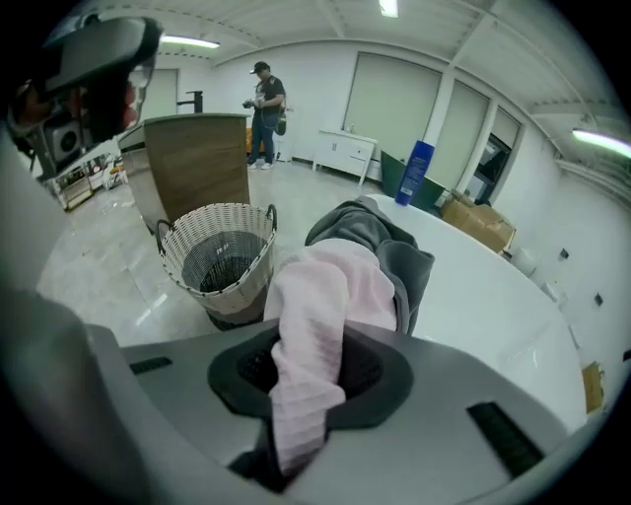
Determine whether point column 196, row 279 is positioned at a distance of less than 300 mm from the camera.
no
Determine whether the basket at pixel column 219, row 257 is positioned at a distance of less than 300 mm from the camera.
no
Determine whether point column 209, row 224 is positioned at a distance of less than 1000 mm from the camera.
yes
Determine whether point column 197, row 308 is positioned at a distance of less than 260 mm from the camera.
no
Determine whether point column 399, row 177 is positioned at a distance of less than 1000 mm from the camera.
no
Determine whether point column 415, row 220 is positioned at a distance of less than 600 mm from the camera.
yes
